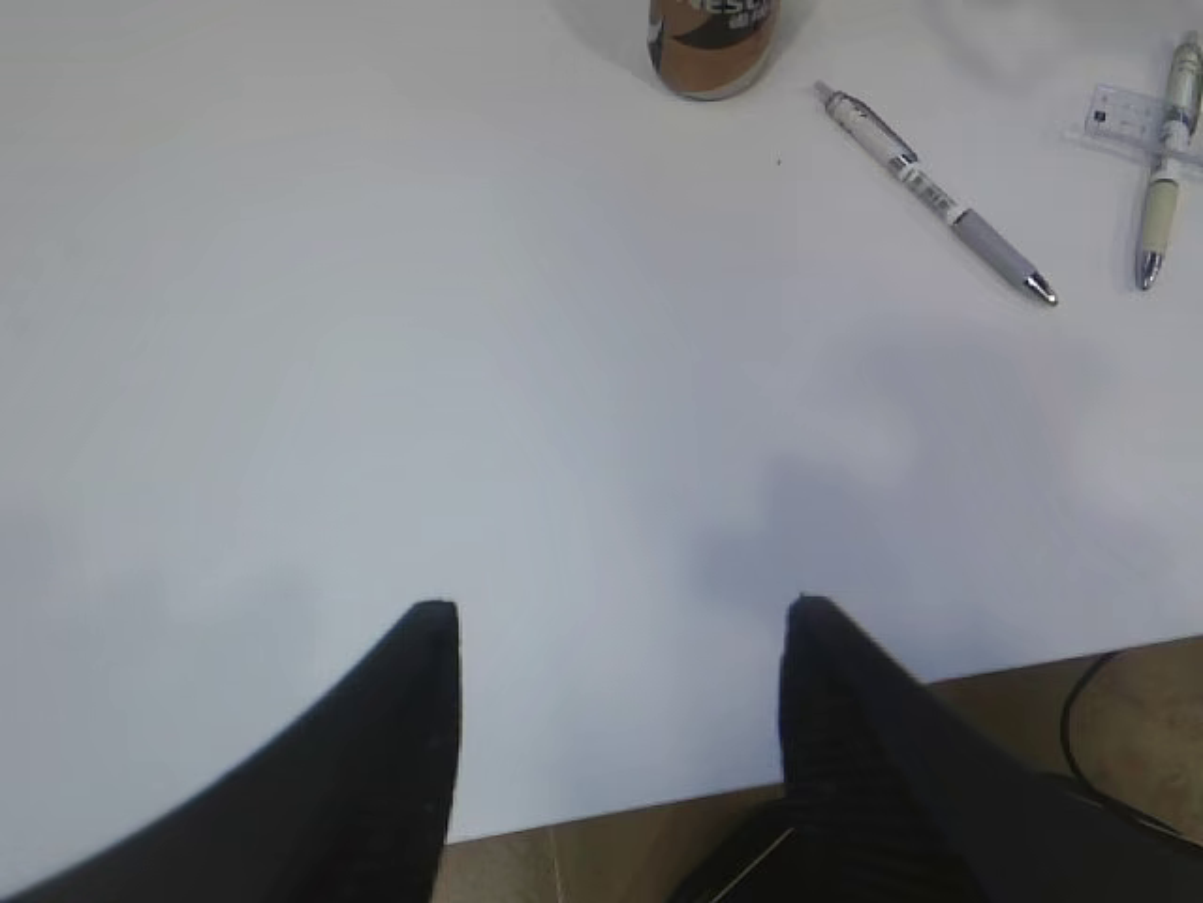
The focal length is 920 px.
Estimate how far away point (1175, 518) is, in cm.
36.2
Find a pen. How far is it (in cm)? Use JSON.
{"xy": [858, 121], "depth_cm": 42.4}
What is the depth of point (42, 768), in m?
0.34
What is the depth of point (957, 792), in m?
0.07
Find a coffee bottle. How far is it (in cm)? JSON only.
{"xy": [707, 46], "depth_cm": 40.2}
